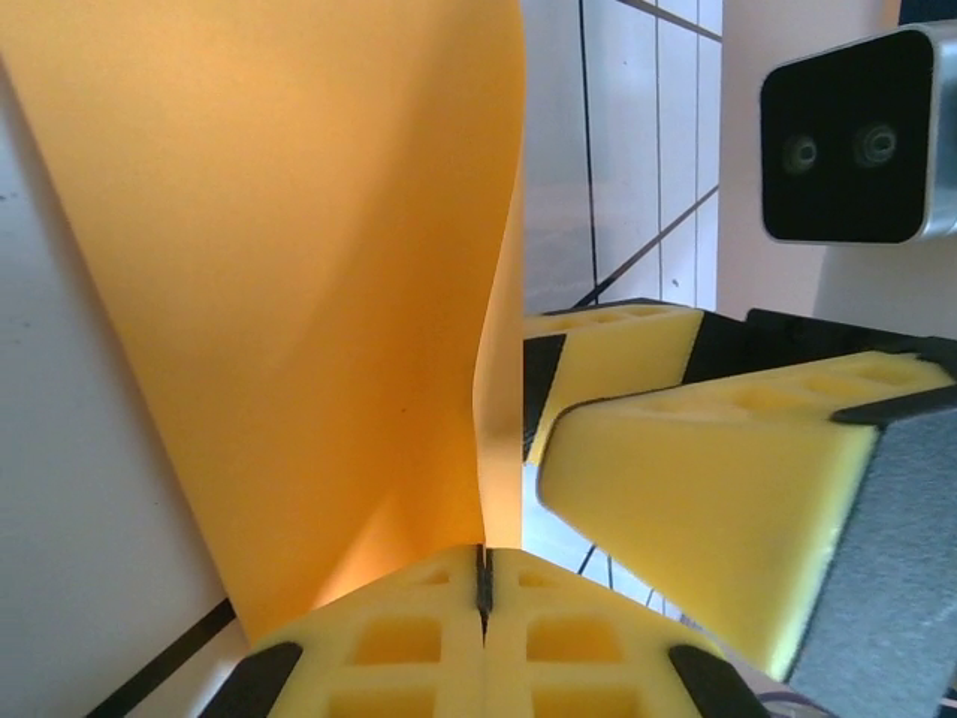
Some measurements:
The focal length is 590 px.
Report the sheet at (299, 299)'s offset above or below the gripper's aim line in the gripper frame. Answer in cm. Go 4.1 cm up.
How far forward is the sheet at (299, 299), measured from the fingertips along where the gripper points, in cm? Around 1.5 cm to go.
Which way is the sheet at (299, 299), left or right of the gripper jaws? Hmm, left.
